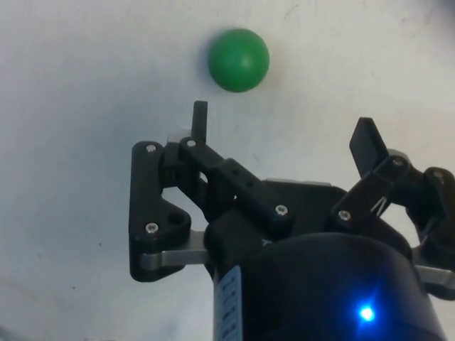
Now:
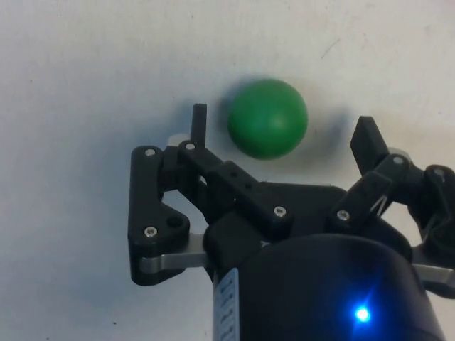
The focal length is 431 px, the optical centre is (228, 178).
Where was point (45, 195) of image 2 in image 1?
[56, 116]
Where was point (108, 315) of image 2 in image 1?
[96, 236]
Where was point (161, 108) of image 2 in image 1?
[157, 48]
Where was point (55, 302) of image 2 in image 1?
[52, 219]
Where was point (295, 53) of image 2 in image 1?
[264, 12]
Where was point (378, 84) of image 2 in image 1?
[326, 45]
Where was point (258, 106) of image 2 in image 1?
[231, 46]
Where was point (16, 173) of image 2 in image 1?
[35, 94]
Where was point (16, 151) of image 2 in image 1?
[38, 74]
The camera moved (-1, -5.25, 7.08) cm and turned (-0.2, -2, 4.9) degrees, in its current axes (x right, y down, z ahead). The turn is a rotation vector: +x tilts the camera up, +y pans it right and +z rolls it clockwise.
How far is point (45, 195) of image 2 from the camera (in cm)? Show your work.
In image 1: (56, 116)
Lens distortion: small
With the camera's turn undone = (56, 116) rotated by (0.2, 2, -4.9) degrees = (68, 129)
Parallax in y = 129 - 195 = -66 px
Pixels from centre = 129 - 178 = -49 px
Depth = (focal length * move down - pixels from centre * move ahead) / parallax = (431 * (-5.25) - (-49) * 7.08) / (-66) = (-2262.75 - (-346.92)) / (-66) = -1915.83 / (-66) = 29.0 cm
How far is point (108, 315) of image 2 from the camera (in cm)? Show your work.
In image 1: (96, 236)
Lens distortion: small
With the camera's turn undone = (96, 236) rotated by (0.2, 2, -4.9) degrees = (118, 244)
Parallax in y = 244 - 315 = -71 px
Pixels from centre = 244 - 178 = 66 px
Depth = (focal length * move down - pixels from centre * move ahead) / parallax = (431 * (-5.25) - 66 * 7.08) / (-71) = (-2262.75 - 467.28) / (-71) = -2730.03 / (-71) = 38.5 cm
